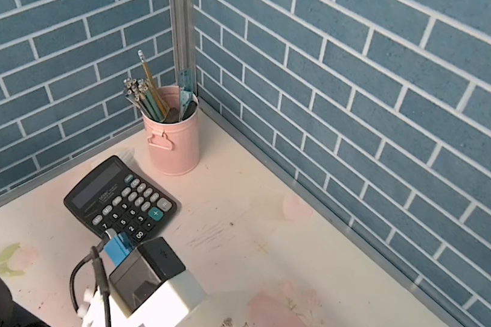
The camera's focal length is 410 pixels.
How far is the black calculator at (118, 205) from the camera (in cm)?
64.6
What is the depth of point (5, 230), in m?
0.652
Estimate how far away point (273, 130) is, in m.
0.724
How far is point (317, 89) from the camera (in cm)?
59.3
